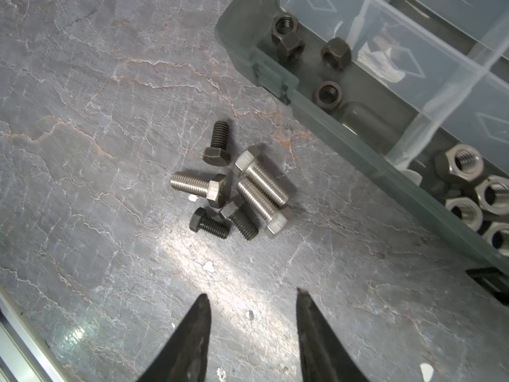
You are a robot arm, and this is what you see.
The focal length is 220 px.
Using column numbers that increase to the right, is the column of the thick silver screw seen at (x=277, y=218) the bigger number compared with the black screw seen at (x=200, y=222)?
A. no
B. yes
B
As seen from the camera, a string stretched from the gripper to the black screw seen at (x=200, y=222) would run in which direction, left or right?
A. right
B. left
B
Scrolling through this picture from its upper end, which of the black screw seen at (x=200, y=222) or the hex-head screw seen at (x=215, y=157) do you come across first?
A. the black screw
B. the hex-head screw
B
